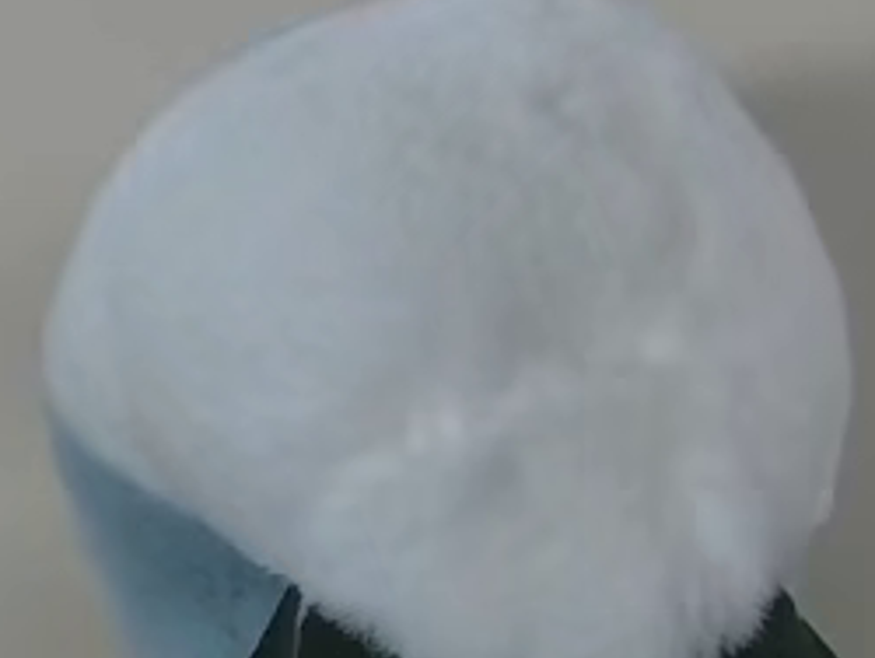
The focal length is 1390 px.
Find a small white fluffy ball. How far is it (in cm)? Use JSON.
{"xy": [467, 369], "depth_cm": 7.2}
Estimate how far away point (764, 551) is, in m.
0.07
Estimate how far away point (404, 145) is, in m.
0.08
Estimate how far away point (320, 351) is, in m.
0.07
